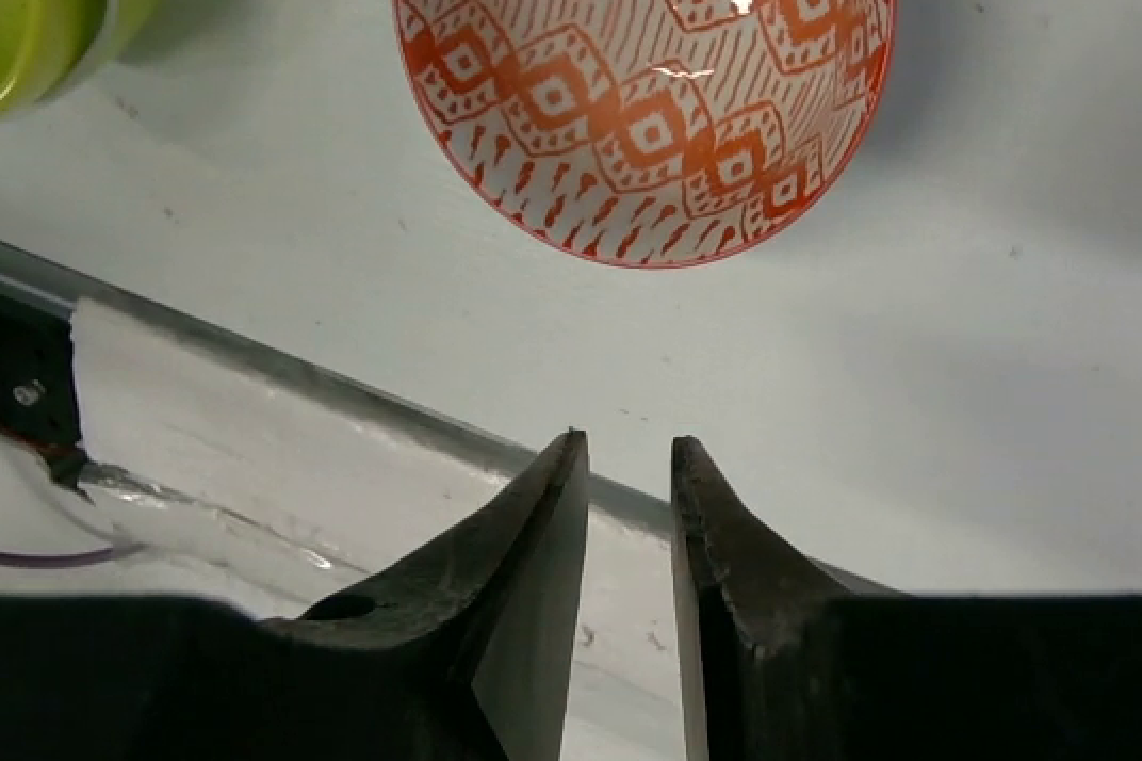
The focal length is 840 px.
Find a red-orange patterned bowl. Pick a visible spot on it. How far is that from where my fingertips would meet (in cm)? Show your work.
Where the fingertips would meet: at (626, 454), depth: about 14.9 cm
Red-orange patterned bowl: at (646, 28), depth: about 23.2 cm
Forward = object depth - fingertip depth = 23.2 - 14.9 = 8.3 cm
Right of the fingertips: about 0.2 cm
Down from the fingertips: about -10.7 cm
Straight-line distance = sqrt(forward^2 + right^2 + down^2) = sqrt(8.3^2 + 0.2^2 + (-10.7)^2) = 13.5 cm
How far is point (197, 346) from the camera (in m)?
0.356
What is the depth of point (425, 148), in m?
0.282
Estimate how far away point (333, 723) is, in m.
0.049
